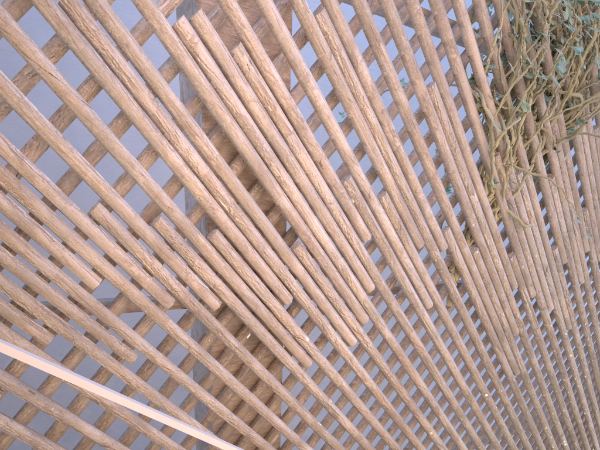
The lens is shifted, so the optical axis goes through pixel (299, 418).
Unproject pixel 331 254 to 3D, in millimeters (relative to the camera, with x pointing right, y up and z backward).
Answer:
(91, 469, -1377)

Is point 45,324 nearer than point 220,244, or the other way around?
point 45,324

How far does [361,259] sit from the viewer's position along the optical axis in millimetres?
1451

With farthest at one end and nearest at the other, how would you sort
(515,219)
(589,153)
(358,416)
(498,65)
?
1. (358,416)
2. (589,153)
3. (515,219)
4. (498,65)

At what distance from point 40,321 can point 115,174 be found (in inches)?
31.8

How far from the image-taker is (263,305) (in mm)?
1306

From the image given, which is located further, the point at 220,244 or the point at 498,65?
the point at 498,65

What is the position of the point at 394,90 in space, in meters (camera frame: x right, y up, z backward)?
(0.26, 0.90, -1.32)

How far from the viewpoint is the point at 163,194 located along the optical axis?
41.7 inches

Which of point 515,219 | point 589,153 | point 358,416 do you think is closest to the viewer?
point 515,219

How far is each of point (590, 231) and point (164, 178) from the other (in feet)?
6.70

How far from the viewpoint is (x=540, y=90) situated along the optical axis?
1.65 m

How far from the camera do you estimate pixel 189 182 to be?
1083 mm

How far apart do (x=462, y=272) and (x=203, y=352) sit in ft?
3.40

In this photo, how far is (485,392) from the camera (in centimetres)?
209

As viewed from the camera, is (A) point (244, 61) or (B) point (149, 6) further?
(A) point (244, 61)

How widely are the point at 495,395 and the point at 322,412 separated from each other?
1430mm

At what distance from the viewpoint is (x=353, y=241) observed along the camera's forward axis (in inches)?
55.4

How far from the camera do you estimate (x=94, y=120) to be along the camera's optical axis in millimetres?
938

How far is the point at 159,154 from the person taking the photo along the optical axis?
1.04 metres

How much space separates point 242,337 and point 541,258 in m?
1.40

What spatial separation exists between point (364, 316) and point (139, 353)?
1613 millimetres

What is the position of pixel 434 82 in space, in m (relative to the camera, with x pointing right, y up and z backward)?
(0.39, 0.97, -1.39)
